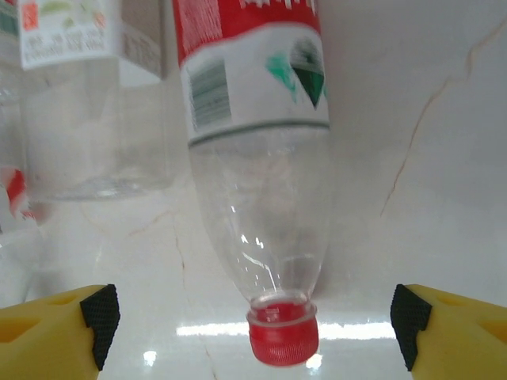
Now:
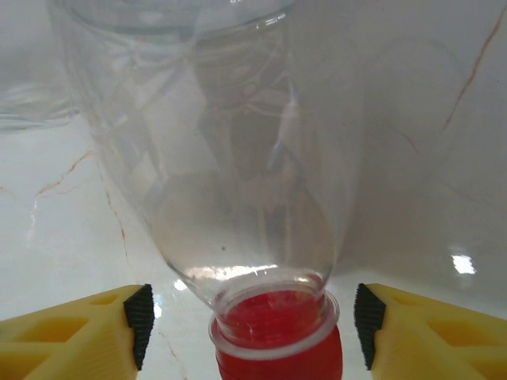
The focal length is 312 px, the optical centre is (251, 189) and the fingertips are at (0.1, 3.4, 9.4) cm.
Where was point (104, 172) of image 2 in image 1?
[176, 224]
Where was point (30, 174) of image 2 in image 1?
[125, 222]
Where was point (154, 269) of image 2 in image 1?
[202, 292]
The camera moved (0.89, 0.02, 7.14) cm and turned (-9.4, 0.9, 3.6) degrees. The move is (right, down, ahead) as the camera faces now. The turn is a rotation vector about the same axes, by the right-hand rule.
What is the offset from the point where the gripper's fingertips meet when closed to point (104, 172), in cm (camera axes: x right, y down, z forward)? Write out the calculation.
Match in image 1: (176, 224)
Lens distortion: small
Without the rotation = (176, 224) rotated by (9.4, -0.9, -3.6) degrees = (172, 178)
Parallax in x = 172 − 104 = 68 px
Pixels from centre = 172 − 251 = -79 px
Depth = (focal length × move right − pixels from centre × move ahead) ÷ parallax = (312 × 0.89 − (-79) × 7.14) ÷ 68 = (277.68 − (-564.06)) ÷ 68 = 841.74 ÷ 68 = 12.4 cm
Right of the camera = (x − centre x) × depth ÷ focal length = (104 − 251) × 12.4 ÷ 312 = -5.8 cm
Down from the camera = (y − centre y) × depth ÷ focal length = (172 − 189) × 12.4 ÷ 312 = -0.7 cm
Offset = (right, down, depth) − fingertips = (-5.8, -0.7, 12.4) − (0.1, 3.4, 9.4) = (-5.9, -4.1, 3.0) cm
If I closed now, would that point be between the fingertips? no
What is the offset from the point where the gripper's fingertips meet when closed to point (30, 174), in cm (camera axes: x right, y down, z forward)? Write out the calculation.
Match in image 1: (125, 222)
Lens distortion: small
Without the rotation = (125, 222) rotated by (9.4, -0.9, -3.6) degrees = (121, 179)
Parallax in x = 121 − 30 = 91 px
Pixels from centre = 121 − 251 = -130 px
Depth = (focal length × move right − pixels from centre × move ahead) ÷ parallax = (312 × 0.89 − (-130) × 7.14) ÷ 91 = (277.68 − (-928.2)) ÷ 91 = 1205.88 ÷ 91 = 13.3 cm
Right of the camera ≈ -9.6 cm
Down from the camera ≈ -0.7 cm
Offset = (right, down, depth) − fingertips = (-9.6, -0.7, 13.3) − (0.1, 3.4, 9.4) = (-9.7, -4.1, 3.9) cm
If I closed now, would that point be between the fingertips? no
